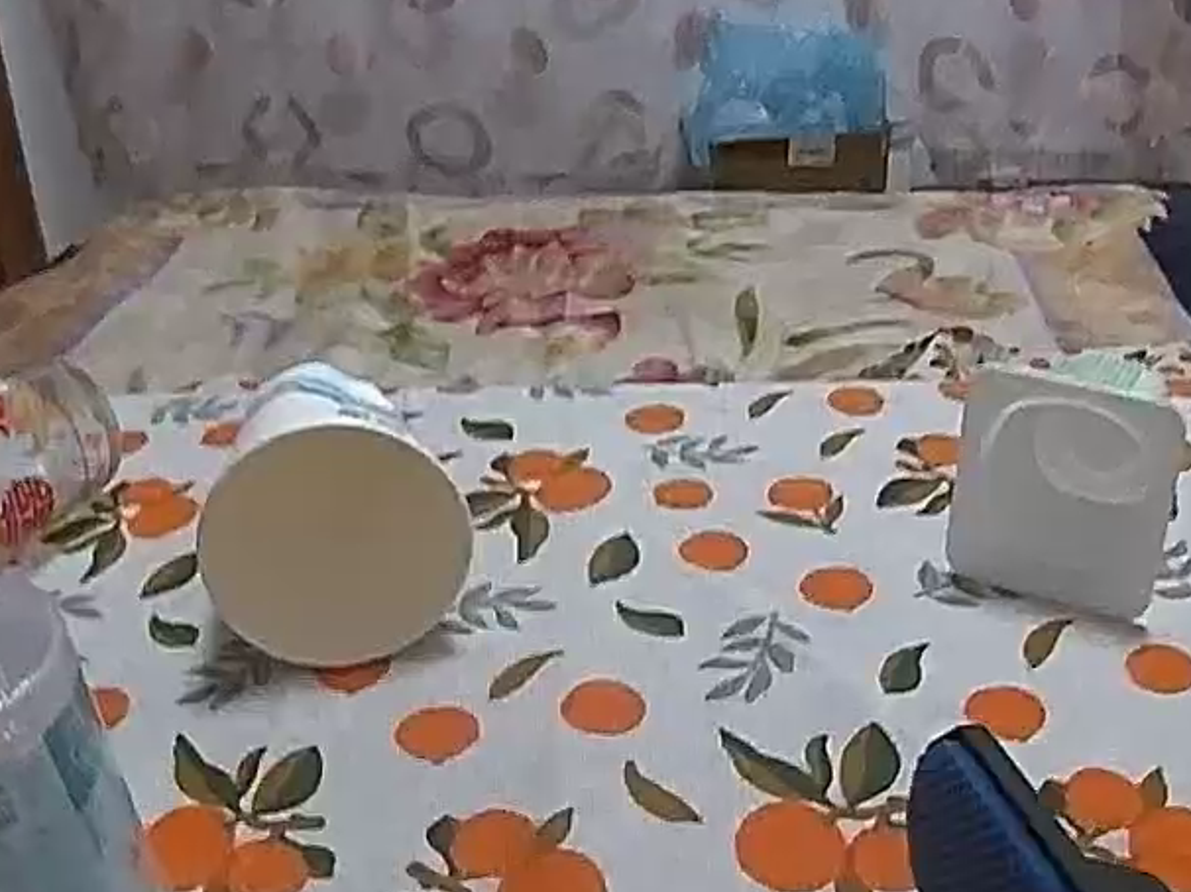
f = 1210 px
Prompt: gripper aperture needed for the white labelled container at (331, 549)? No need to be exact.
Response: 7 centimeters

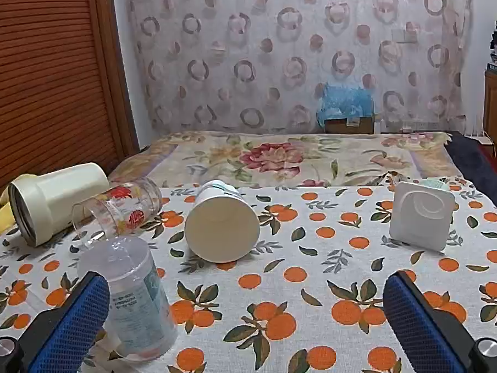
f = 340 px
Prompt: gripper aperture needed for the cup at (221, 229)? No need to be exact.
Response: 7 centimeters

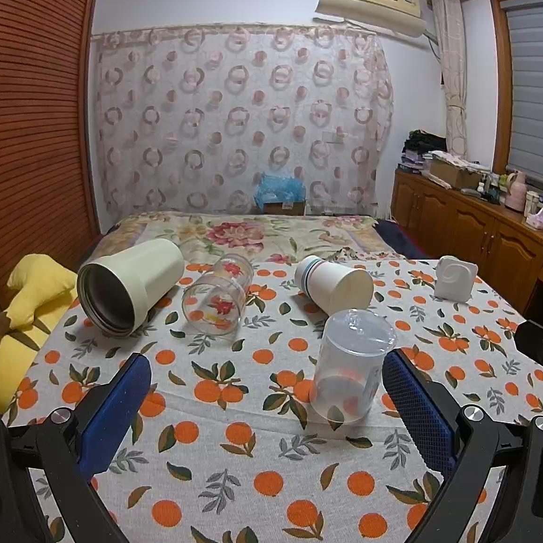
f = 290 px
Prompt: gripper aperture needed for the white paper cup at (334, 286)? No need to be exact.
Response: 6 centimeters

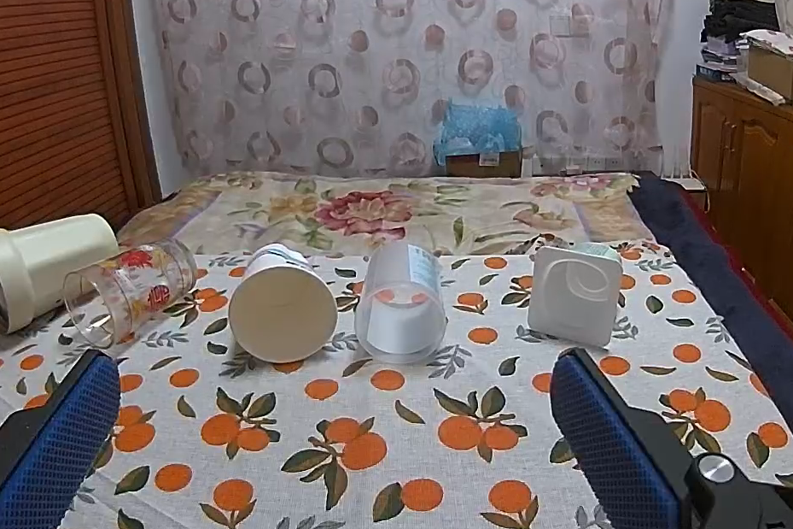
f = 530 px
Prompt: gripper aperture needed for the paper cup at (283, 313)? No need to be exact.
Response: 7 centimeters

